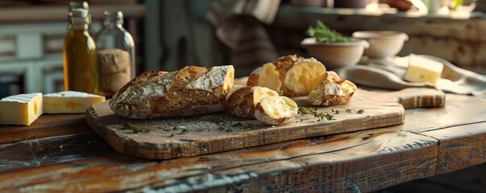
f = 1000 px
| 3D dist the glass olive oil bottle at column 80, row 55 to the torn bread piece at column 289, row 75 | 0.4 m |
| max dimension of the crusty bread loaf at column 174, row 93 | 0.2 m |
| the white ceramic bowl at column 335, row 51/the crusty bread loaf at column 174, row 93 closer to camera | the crusty bread loaf |
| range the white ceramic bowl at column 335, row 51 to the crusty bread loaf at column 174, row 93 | 0.6 m |
